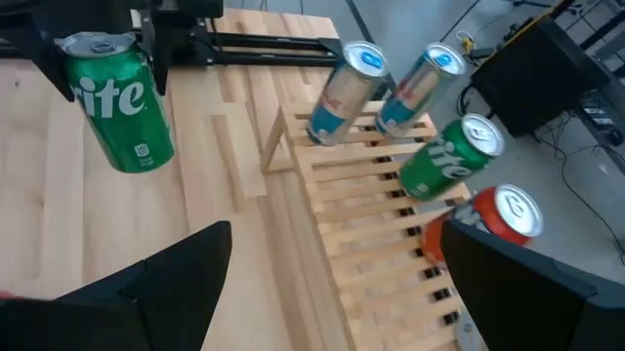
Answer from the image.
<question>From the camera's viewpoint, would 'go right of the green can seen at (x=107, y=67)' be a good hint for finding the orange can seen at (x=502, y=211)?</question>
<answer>Yes.</answer>
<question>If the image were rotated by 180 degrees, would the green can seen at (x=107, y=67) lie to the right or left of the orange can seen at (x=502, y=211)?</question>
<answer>Right.</answer>
